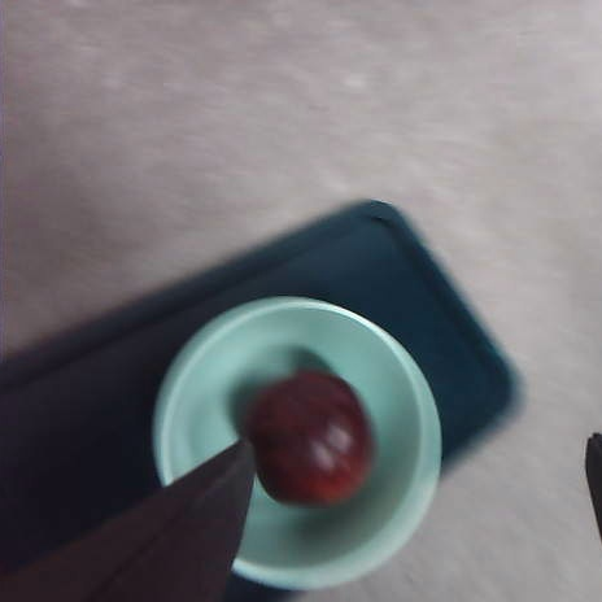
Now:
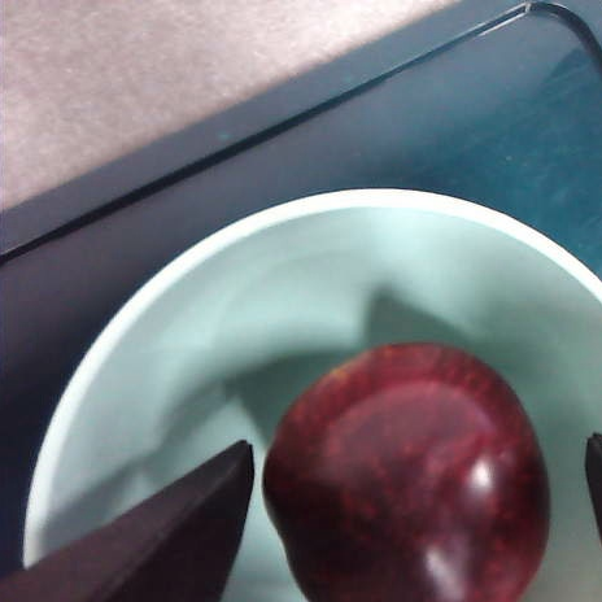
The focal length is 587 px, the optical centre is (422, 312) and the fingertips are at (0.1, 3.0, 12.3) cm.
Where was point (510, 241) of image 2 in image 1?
[359, 326]
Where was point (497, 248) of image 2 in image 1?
[354, 330]
